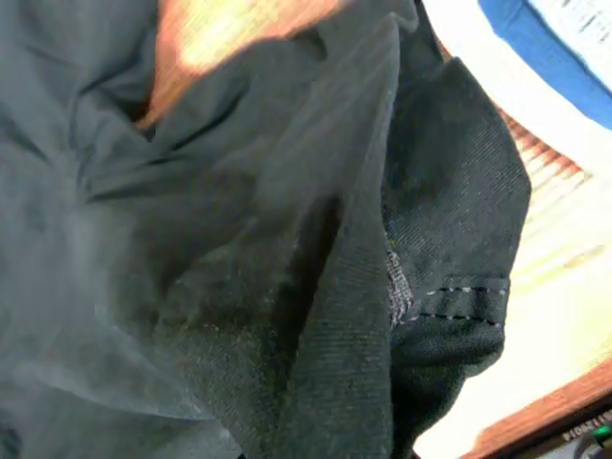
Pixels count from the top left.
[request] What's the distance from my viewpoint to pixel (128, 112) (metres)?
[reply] roughly 0.309 m
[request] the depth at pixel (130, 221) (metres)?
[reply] roughly 0.322 m
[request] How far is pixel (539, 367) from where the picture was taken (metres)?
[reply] roughly 0.272 m
